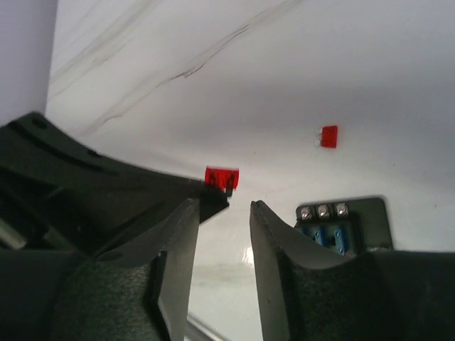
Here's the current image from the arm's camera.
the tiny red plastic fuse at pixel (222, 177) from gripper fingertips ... 18 mm
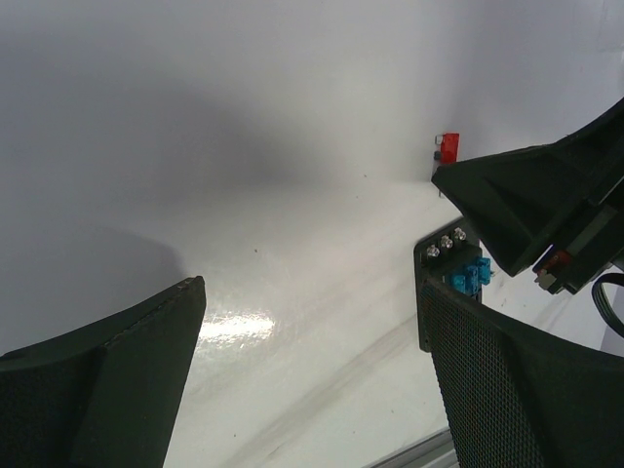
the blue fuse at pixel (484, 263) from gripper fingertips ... 157 mm
